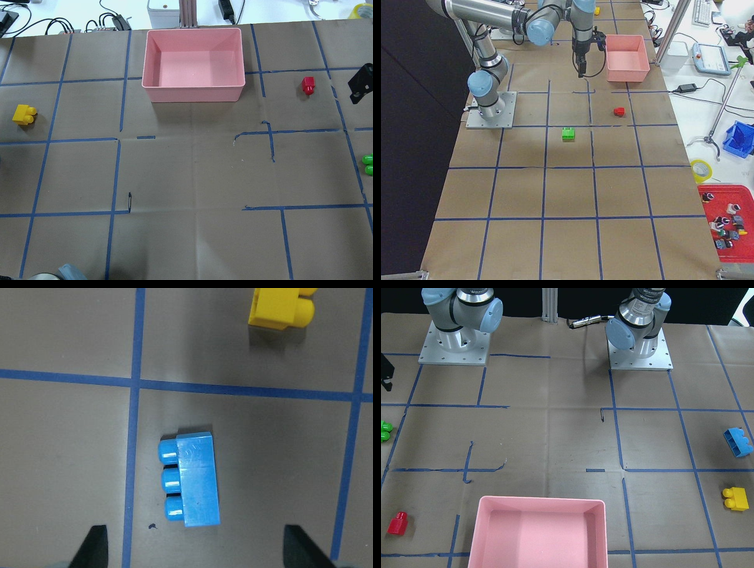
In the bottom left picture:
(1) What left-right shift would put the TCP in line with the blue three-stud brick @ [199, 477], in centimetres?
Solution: Right by 1.2cm.
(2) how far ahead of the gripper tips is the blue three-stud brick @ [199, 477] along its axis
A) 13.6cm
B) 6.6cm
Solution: A) 13.6cm
